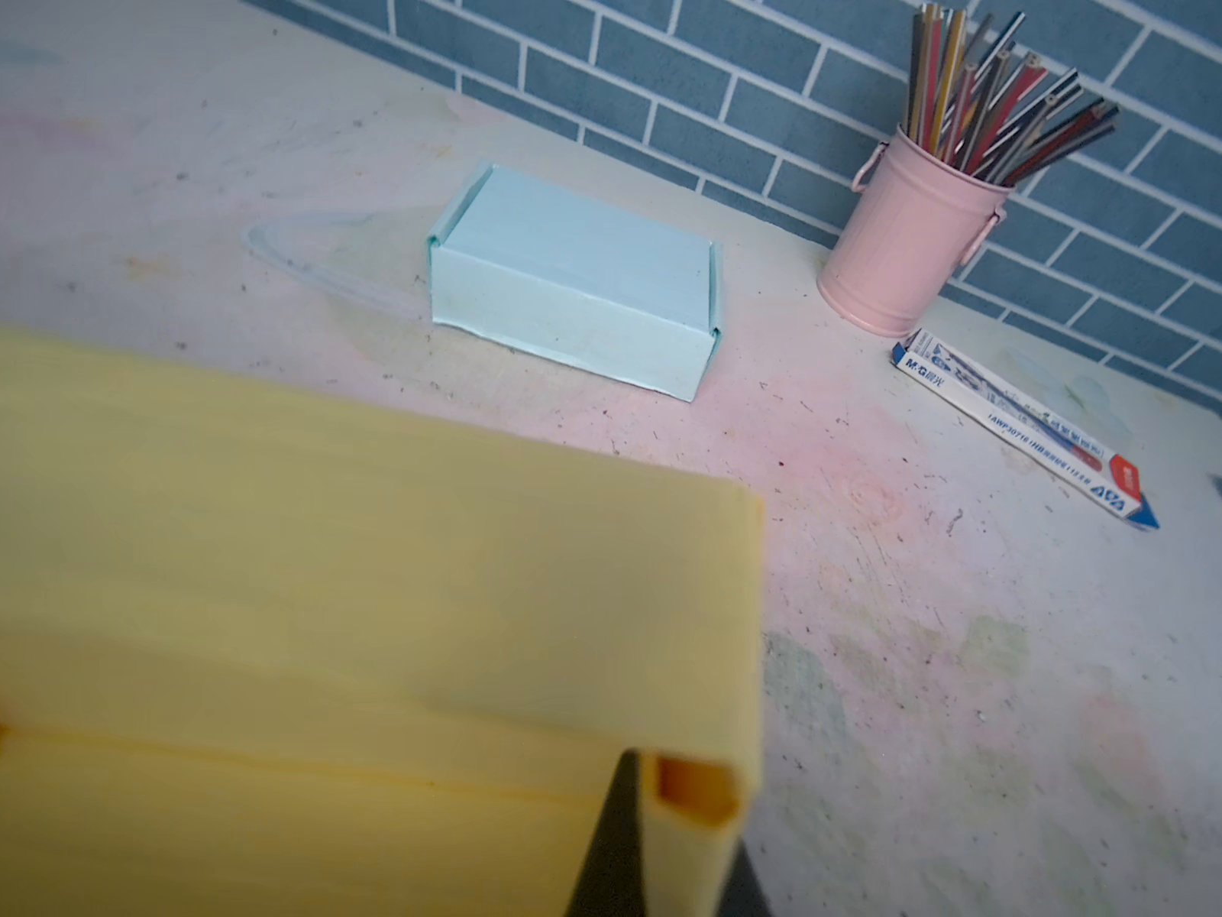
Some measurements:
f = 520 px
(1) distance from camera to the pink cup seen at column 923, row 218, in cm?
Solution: 36.5 centimetres
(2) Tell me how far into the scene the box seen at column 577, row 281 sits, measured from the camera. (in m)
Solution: 0.272 metres
